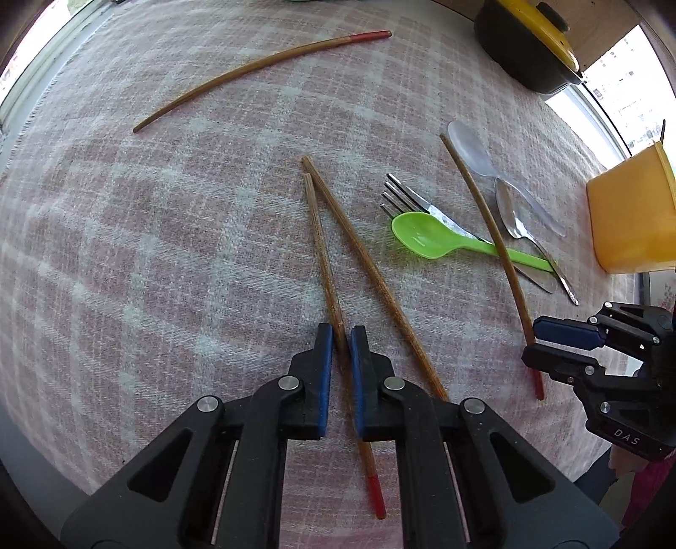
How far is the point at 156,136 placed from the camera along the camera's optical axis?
11.7 centimetres

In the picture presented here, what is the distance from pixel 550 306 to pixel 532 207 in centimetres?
8.5

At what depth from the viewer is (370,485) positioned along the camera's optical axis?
0.118 metres

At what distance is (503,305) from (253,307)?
0.156m

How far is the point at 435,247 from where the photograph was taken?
133 mm

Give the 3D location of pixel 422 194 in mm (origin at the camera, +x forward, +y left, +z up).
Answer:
(146, -50, 43)

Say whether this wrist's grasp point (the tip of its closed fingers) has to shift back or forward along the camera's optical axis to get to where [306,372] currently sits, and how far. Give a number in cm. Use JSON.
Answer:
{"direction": "back", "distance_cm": 4.5}

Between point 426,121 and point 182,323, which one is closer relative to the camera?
point 182,323

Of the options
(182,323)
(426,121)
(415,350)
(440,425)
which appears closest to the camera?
(440,425)

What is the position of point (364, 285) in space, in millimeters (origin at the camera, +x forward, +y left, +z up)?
(132, -13, -10)

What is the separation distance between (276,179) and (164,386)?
12.7 centimetres

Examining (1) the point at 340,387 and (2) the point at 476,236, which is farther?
(2) the point at 476,236

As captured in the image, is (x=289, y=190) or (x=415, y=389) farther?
(x=289, y=190)

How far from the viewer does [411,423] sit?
0.060 m

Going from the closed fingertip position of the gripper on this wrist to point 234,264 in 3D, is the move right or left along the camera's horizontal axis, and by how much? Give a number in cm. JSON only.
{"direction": "left", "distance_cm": 5.0}

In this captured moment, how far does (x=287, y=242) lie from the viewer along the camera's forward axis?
12.7cm

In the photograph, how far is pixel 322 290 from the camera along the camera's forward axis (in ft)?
0.418

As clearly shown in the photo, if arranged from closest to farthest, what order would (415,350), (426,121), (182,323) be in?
(182,323) → (415,350) → (426,121)

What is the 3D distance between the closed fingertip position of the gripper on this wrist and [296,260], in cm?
4.3

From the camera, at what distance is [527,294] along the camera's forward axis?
15.7 centimetres

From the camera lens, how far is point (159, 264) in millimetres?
112

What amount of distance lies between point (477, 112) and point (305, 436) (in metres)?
0.247

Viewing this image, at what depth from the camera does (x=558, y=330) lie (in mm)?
125

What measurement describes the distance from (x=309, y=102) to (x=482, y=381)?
211 mm

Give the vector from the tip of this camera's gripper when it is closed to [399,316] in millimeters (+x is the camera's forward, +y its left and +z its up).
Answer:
(2, -32, 9)

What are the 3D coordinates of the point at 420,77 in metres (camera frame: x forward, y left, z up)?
(0.163, -0.066, 0.153)

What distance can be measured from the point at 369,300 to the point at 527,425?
18.7cm
